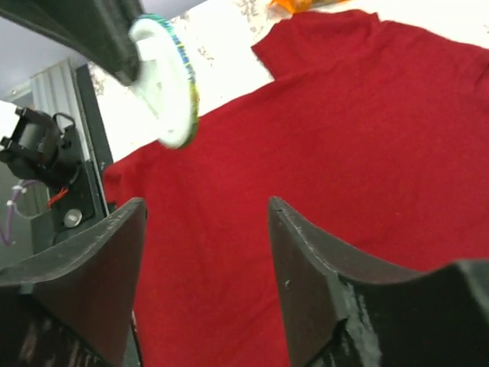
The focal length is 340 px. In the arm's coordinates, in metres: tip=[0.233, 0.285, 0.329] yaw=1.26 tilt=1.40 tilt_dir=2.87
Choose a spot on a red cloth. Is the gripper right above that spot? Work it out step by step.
Red cloth: at (371, 131)
Spot straight below the gripper: (205, 205)
Gap right in the image: about 0.157 m
Gap up in the image: about 0.215 m
Image right, in the arm's axes = (cos(yaw), sin(yaw)) = (cos(1.26), sin(1.26)) = (0.306, 0.952)
Image up, in the arm's axes = (-sin(yaw), cos(yaw)) = (-0.952, 0.306)
Move = gap right * image right + gap up * image up = 0.157 * (0.306, 0.952) + 0.215 * (-0.952, 0.306) = (-0.157, 0.215) m
Goal = tip + move = (0.233, 0.285) + (-0.157, 0.215) = (0.076, 0.500) m
Distance to move = sqrt((-0.157)^2 + 0.215^2) = 0.266 m
Lined up (within 0.02 m)? 0.266 >= 0.02, so no
